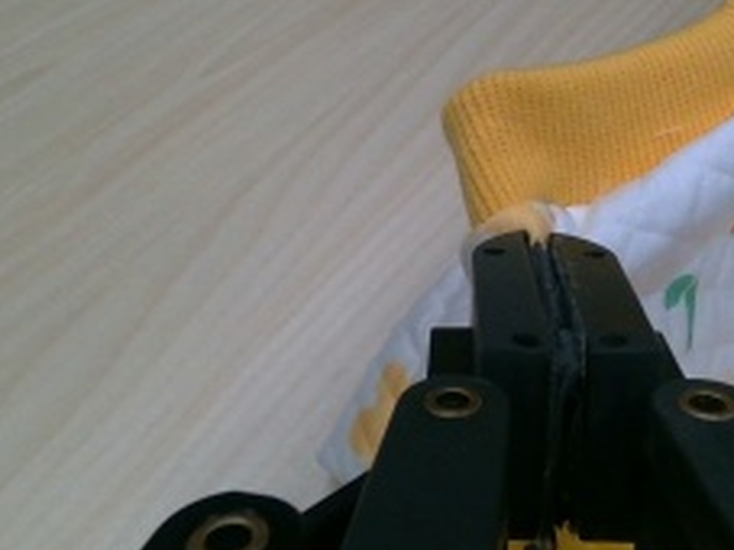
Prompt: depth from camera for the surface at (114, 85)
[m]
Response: ~0.293 meters

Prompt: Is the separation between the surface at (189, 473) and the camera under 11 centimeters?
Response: no

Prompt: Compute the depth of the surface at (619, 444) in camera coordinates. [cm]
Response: ~7.6 centimeters

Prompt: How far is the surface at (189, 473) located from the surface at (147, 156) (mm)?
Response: ~123 millimeters

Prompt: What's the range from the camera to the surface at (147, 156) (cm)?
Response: ~27.0 centimeters

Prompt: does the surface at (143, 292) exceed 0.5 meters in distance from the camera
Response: no

